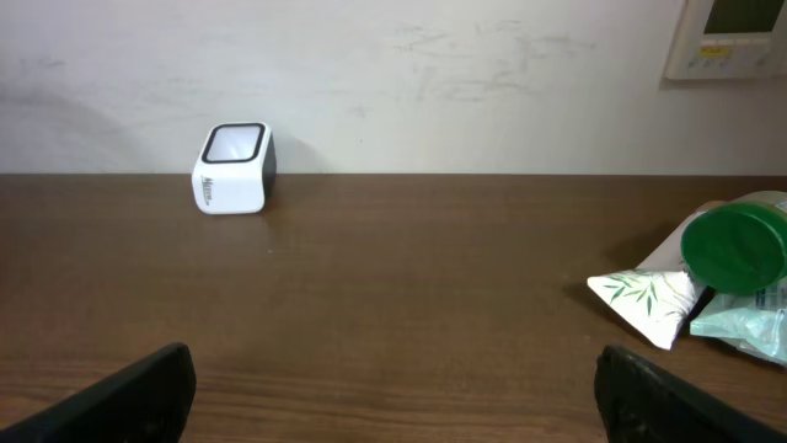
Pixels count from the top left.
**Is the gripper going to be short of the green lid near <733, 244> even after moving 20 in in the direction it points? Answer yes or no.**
no

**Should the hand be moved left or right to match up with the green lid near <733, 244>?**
right

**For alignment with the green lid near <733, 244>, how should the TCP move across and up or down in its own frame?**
10.4 in to the right / 2.8 in down

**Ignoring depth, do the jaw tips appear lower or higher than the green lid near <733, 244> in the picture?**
lower

